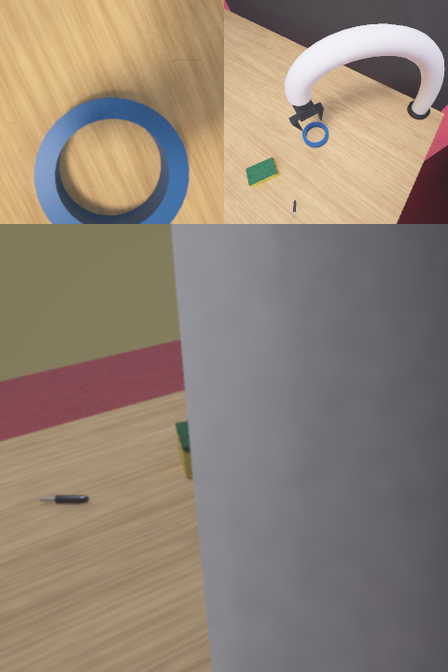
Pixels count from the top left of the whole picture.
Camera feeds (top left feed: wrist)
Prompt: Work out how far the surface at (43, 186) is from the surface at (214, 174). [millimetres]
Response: 127 millimetres

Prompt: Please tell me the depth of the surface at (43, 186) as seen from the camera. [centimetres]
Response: 18.4 centimetres

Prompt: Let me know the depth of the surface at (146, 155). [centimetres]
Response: 21.1 centimetres

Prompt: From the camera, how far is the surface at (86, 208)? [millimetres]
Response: 212 millimetres

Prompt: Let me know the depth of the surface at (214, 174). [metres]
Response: 0.216 metres

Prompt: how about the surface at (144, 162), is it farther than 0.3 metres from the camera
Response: nope

